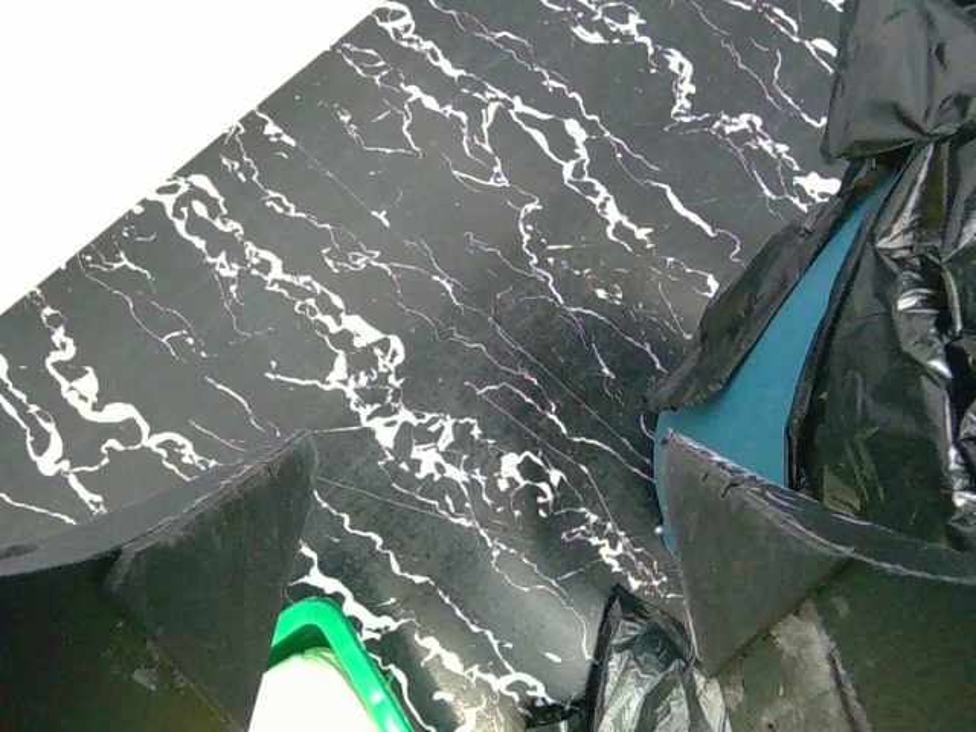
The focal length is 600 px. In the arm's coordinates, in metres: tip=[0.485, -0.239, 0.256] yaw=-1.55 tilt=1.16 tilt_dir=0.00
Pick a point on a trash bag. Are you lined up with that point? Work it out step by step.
Trash bag: pixel (882, 418)
Where the gripper would land if lowered vertically: (467, 510)
Gap right in the picture ≈ 0.094 m
Gap up in the picture ≈ 0.005 m
Picture right, in the arm's axes = (cos(yaw), sin(yaw)) = (cos(-1.55), sin(-1.55)) = (0.021, -1.000)
Picture up, in the arm's axes = (-sin(yaw), cos(yaw)) = (1.000, 0.021)
Move = gap right × picture right + gap up × picture up = 0.094 × (0.021, -1.000) + 0.005 × (1.000, 0.021) = (0.007, -0.094) m
Target = tip + move = (0.485, -0.239) + (0.007, -0.094) = (0.492, -0.333) m
Distance to move = √(0.007² + (-0.094)²) = 0.094 m
Lined up (within 0.02 m)? 0.094 ≥ 0.02, so no
